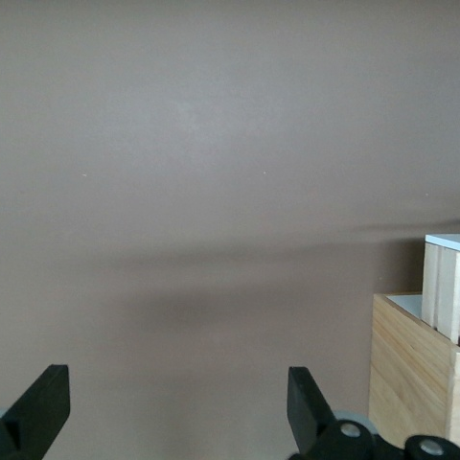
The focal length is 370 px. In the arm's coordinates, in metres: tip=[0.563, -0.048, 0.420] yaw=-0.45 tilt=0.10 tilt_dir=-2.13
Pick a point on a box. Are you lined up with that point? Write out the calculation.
Box: at (435, 387)
Where the gripper would land: (199, 222)
Error right in the image ≈ 0.286 m
Error up in the image ≈ -0.180 m
Image right, in the arm's axes = (cos(yaw), sin(yaw)) = (cos(-0.45), sin(-0.45)) = (0.900, -0.435)
Image up, in the arm's axes = (-sin(yaw), cos(yaw)) = (0.435, 0.900)
Move = error right · image right + error up · image up = 0.286 · (0.900, -0.435) + (-0.180) · (0.435, 0.900) = (0.179, -0.286) m
New position = tip + move = (0.563, -0.048) + (0.179, -0.286) = (0.742, -0.334) m
Distance to move = √(0.179² + (-0.286)²) = 0.337 m
Lined up (within 0.02 m)? 0.337 ≥ 0.02, so no
